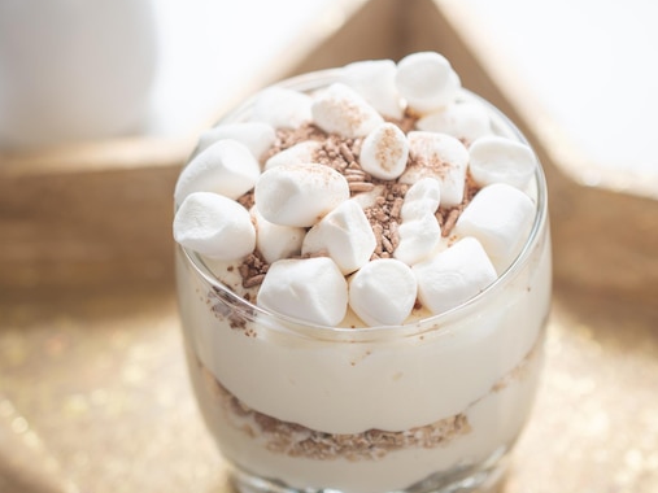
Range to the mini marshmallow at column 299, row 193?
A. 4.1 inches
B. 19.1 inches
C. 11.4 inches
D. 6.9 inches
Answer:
C. 11.4 inches
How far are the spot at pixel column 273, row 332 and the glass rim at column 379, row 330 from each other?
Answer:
0.8 inches.
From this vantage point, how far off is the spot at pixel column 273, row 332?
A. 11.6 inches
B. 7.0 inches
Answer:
A. 11.6 inches
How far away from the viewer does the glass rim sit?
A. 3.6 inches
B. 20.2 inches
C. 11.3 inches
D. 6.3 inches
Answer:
C. 11.3 inches
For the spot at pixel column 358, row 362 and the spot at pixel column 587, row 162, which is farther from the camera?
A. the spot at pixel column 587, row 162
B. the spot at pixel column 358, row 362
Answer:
A. the spot at pixel column 587, row 162
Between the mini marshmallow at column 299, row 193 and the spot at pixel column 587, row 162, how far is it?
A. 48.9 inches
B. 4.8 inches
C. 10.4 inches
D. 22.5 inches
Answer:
B. 4.8 inches
